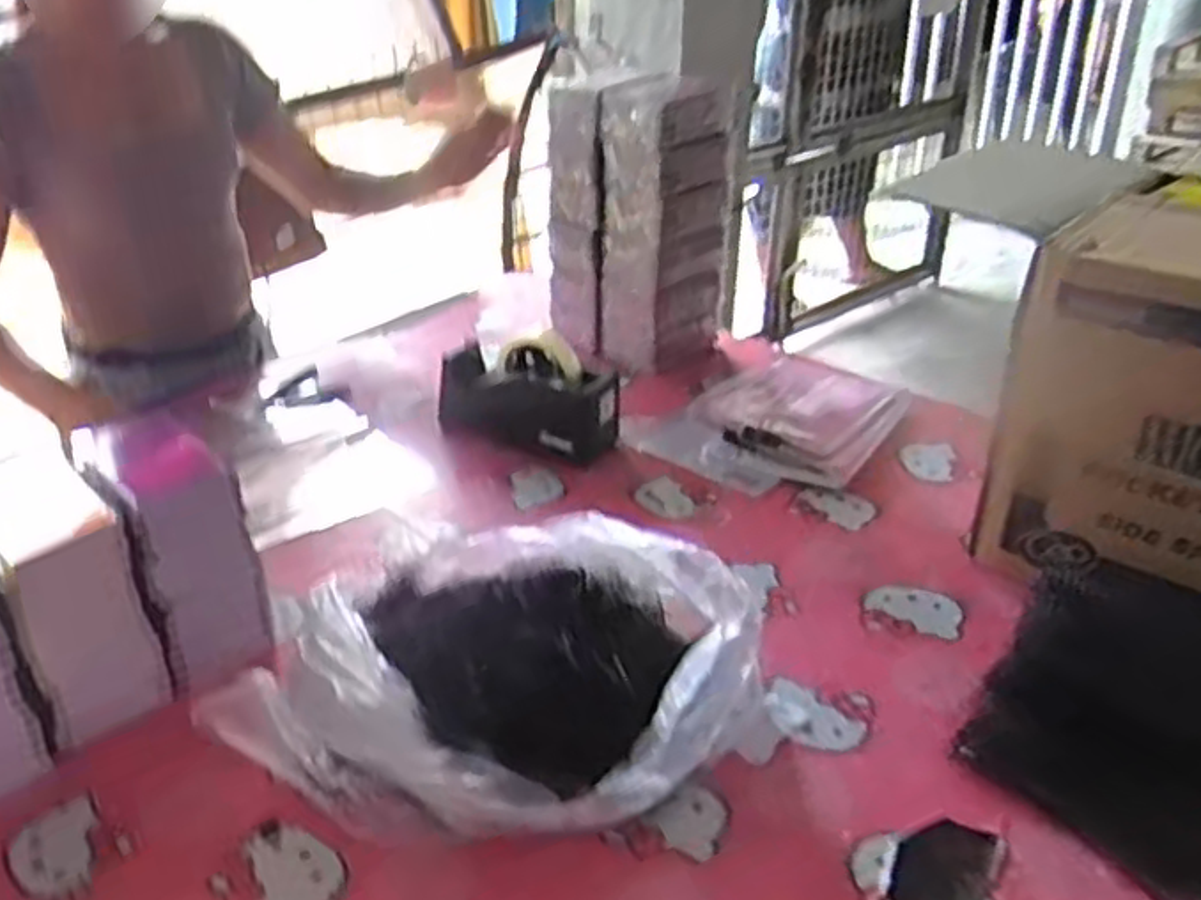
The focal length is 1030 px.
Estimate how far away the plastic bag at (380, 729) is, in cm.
75.6
